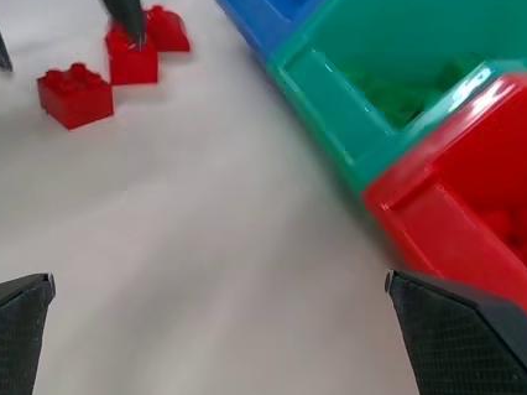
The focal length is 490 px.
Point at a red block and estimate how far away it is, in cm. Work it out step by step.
Position in the image: (76, 95)
Endpoints: (42, 106), (107, 83)
Size in pixels = √((107 - 42)² + (106 - 83)²) = 69 px
Real size ≈ 3.9 cm
Depth = focal length · real size / size in pixels = 490 · 3.9 / 69 = 27.7 cm
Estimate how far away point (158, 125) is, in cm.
28.2
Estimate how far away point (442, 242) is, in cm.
17.5
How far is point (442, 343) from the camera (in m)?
0.082
